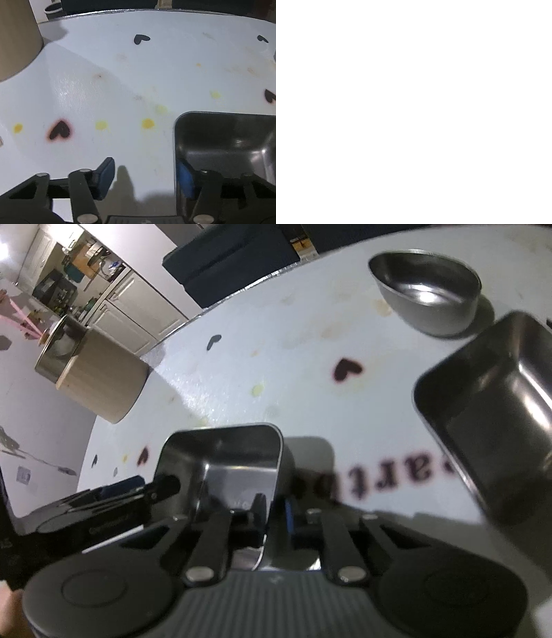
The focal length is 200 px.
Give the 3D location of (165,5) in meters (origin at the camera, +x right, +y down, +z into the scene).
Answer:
(0.263, -1.059, 1.718)

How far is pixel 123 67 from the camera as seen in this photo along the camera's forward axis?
10.43 inches

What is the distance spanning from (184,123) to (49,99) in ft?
0.56

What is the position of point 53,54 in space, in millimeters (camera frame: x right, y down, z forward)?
(-138, -94, 289)

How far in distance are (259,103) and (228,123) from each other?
0.10 meters

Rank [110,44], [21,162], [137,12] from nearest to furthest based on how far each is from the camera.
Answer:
[21,162] → [110,44] → [137,12]

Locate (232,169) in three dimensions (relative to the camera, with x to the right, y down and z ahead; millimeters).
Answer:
(94, 57, 175)

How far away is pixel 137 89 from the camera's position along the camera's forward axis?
0.24 metres

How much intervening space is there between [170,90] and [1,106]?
236 millimetres

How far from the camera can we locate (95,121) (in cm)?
21.6

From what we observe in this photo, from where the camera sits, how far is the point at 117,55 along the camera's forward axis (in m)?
0.28

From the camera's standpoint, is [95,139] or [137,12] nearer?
[95,139]

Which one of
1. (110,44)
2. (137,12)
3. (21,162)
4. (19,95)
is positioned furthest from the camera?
(137,12)

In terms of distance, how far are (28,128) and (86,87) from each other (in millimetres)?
91

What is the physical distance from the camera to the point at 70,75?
0.26 meters

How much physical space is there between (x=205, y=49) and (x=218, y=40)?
0.04 meters

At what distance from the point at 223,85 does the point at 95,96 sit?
16.8cm

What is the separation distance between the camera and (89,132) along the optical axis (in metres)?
0.21

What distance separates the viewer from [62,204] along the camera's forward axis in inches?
6.39

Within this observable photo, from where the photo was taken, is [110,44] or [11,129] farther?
[110,44]

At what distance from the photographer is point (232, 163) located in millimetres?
179

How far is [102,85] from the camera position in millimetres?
246
